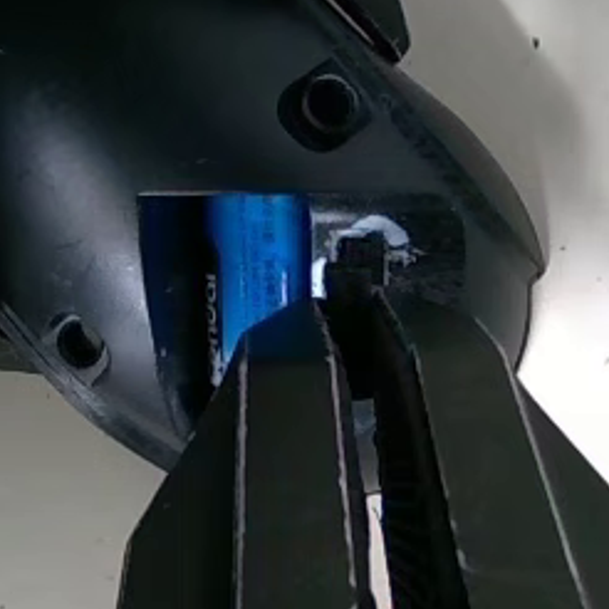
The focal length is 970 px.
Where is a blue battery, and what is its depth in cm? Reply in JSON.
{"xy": [261, 241], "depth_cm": 11.4}
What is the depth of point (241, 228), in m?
0.115
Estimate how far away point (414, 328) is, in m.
0.090
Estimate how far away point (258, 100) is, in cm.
10.9
